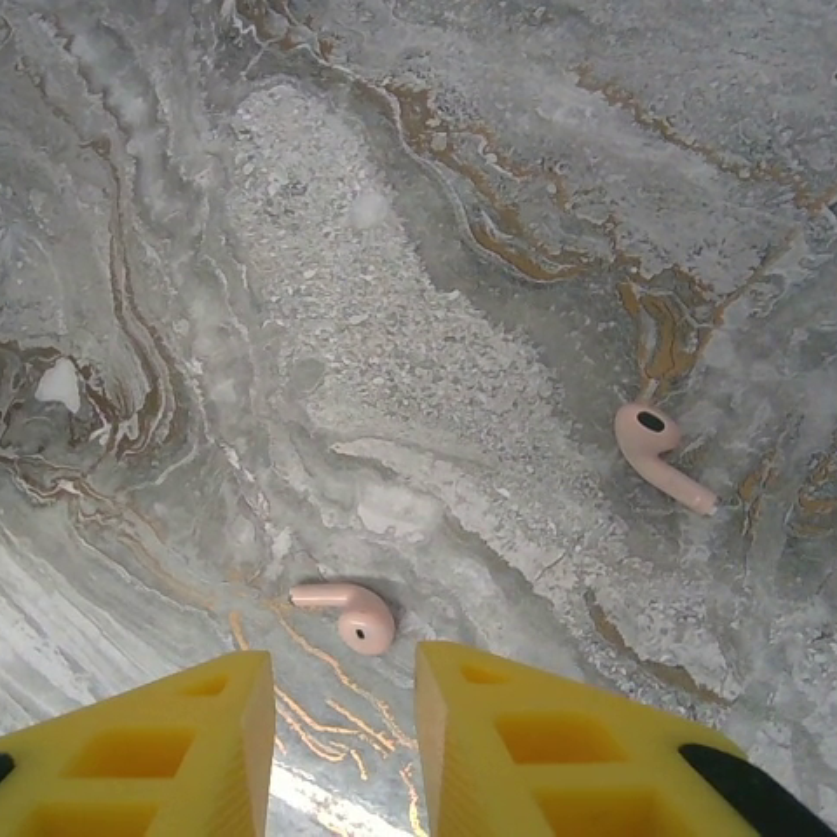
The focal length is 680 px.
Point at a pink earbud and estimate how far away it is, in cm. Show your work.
Pixel: (649, 431)
Endpoints: (629, 402), (686, 505)
Apparent size = √((686 - 629)² + (505 - 402)²) = 118 px
Actual size ≈ 2.9 cm
Depth = focal length × actual size / apparent size = 680 × 2.9 / 118 = 16.7 cm
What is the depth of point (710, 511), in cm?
16.4
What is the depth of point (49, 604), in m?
0.236
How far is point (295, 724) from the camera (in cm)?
19.8
